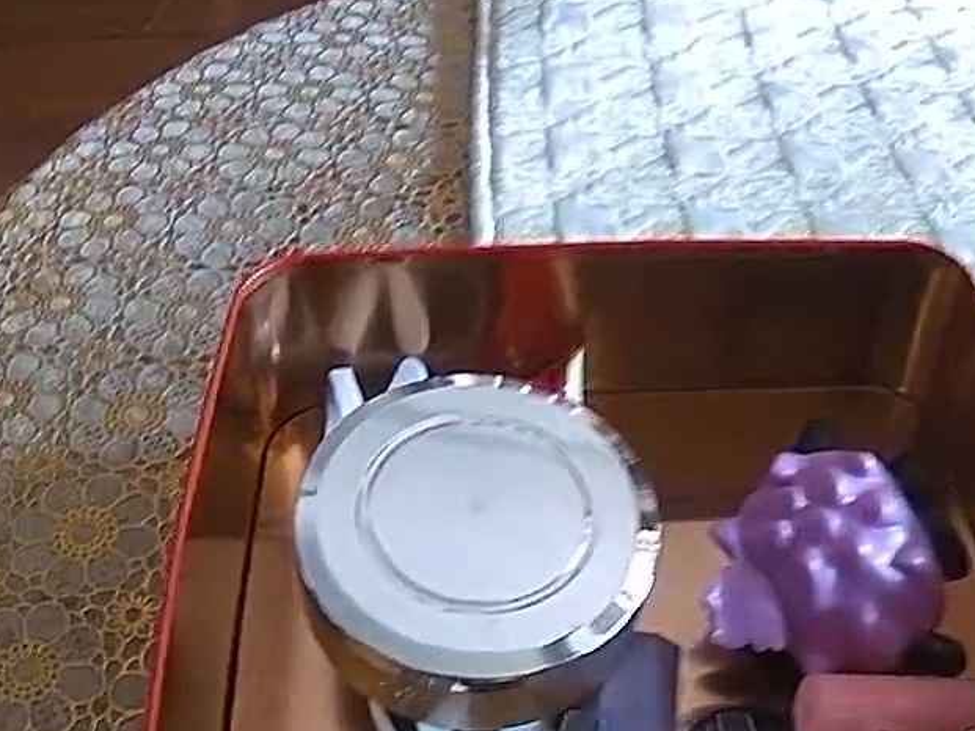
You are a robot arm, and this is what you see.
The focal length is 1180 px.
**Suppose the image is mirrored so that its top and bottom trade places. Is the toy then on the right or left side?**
right

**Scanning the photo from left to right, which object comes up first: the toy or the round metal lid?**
the round metal lid

